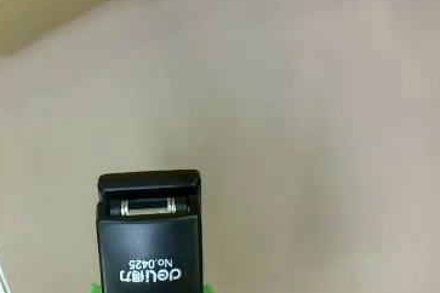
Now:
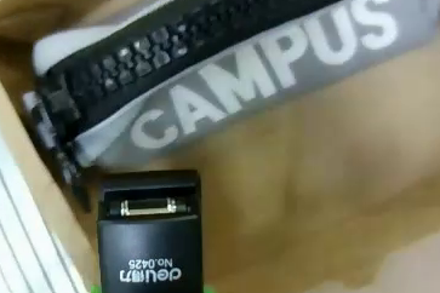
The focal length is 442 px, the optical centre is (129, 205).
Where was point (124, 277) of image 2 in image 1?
moved
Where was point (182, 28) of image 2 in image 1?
out of view
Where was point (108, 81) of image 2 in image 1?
out of view
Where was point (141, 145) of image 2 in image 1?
out of view
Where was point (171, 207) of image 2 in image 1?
moved
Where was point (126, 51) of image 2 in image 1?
out of view
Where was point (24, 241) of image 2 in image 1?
out of view
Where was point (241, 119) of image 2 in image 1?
out of view
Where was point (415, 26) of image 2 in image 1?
out of view
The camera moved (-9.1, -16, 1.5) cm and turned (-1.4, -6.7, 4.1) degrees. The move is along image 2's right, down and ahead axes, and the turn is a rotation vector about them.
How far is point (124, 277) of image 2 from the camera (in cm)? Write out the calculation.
Match in image 1: it moved, so can't triangulate
Depth by eye ≈ 11.4 cm
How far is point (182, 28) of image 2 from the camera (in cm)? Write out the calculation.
Match in image 1: out of view, so can't triangulate
Depth by eye ≈ 15.7 cm
